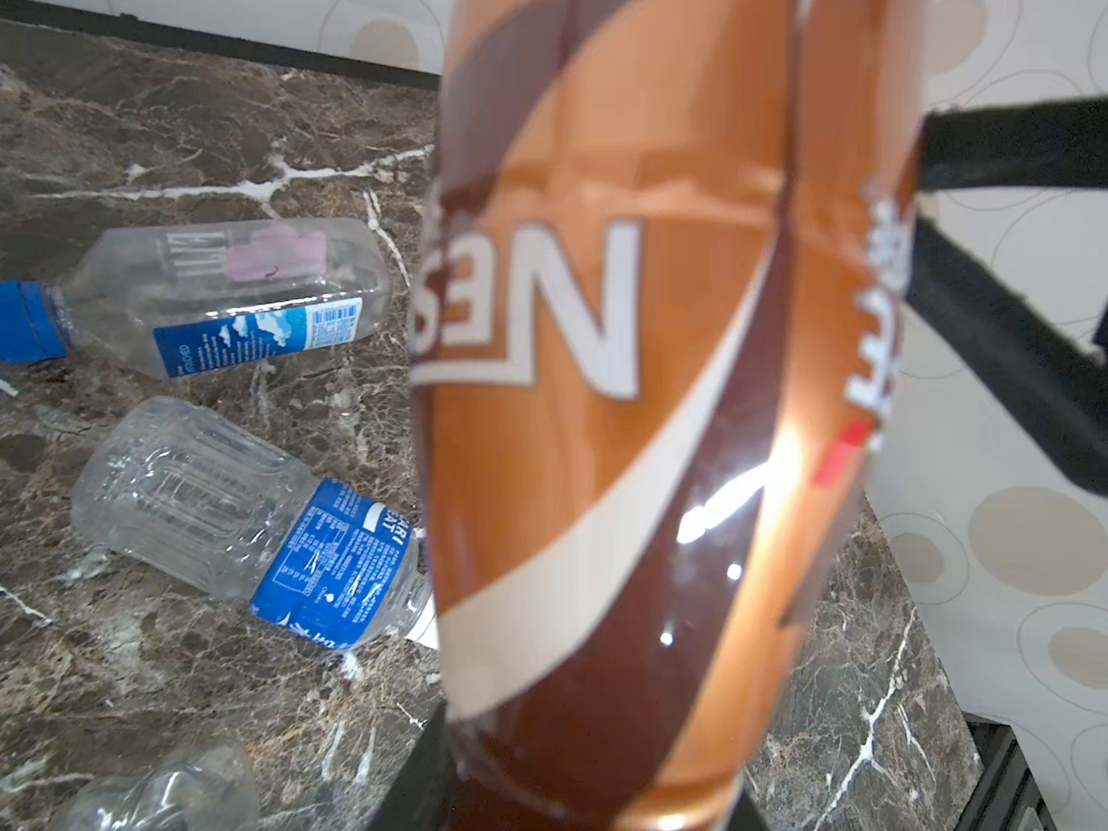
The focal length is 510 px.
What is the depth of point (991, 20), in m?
0.45
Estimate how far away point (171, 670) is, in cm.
22.5
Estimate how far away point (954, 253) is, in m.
0.09
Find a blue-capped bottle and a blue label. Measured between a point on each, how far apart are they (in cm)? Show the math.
Blue-capped bottle: at (176, 299), depth ≈ 22.0 cm
Blue label: at (337, 564), depth ≈ 21.3 cm
Offset in the image plane ≈ 12.9 cm
Depth offset = 22.0 - 21.3 = 0.7 cm
Distance = sqrt(offset in the image plane^2 + depth offset^2) = sqrt(12.9^2 + 0.7^2) = 12.9 cm
